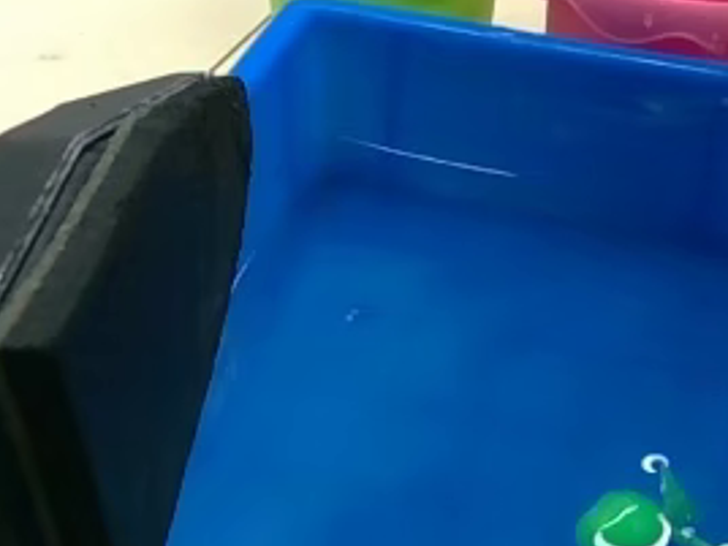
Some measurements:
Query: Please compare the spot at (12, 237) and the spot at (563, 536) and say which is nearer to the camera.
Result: The spot at (12, 237).
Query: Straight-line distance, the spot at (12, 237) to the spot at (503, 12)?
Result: About 42.3 centimeters.
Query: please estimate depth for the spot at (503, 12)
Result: About 46.6 centimeters.
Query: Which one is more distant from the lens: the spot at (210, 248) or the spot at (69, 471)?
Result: The spot at (210, 248).
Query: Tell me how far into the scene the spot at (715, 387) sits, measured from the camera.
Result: About 29.9 centimeters.
